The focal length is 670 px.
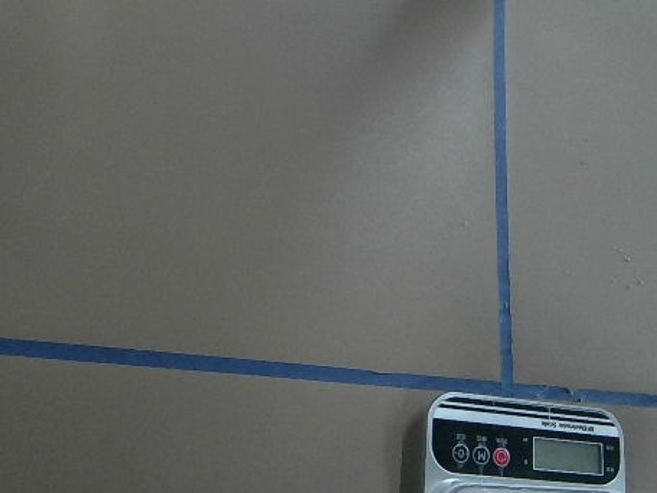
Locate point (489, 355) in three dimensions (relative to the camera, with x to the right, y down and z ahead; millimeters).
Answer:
(115, 78, 479)

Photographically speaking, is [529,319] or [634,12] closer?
[529,319]

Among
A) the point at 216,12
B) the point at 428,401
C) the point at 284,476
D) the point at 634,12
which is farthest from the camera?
the point at 634,12

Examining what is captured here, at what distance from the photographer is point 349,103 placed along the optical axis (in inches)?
19.70

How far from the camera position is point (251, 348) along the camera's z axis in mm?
435

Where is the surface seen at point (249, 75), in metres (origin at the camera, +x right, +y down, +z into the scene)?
(-0.056, -0.123, 0.484)

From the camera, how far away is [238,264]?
1.465ft

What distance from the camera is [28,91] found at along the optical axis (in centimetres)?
43.9

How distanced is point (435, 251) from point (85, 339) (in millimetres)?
246

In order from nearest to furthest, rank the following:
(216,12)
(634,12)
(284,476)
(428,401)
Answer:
(284,476)
(428,401)
(216,12)
(634,12)

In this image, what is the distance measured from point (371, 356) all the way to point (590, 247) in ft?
0.67

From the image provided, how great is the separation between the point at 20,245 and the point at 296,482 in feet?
0.74

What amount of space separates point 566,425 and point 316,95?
0.964 feet

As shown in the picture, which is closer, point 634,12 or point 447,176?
point 447,176

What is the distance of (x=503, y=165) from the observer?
0.52m

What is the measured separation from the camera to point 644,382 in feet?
1.67

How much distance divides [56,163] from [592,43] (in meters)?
0.45

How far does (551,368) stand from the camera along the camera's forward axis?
490 millimetres

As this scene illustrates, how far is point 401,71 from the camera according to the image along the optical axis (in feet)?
1.71

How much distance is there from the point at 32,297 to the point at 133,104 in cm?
14.4

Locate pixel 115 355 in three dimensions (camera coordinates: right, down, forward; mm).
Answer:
(-130, 67, 412)

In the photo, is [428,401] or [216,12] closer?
[428,401]

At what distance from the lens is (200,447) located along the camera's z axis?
1.349 ft
